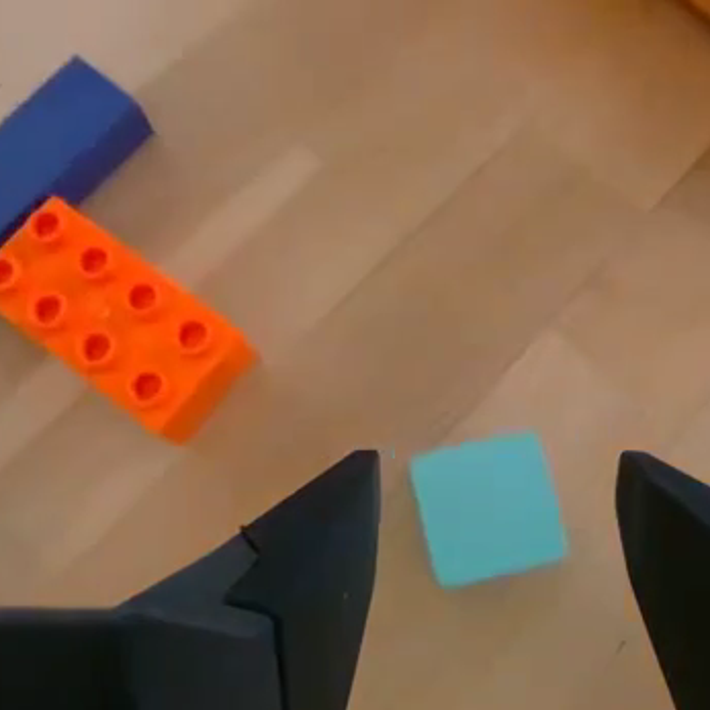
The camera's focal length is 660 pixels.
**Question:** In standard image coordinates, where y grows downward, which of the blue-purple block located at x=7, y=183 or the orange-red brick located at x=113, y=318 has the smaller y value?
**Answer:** the blue-purple block

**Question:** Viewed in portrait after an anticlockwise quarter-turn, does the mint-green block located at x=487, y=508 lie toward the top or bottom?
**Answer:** top

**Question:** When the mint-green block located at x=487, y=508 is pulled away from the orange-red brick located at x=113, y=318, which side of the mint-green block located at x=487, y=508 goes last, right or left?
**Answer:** left

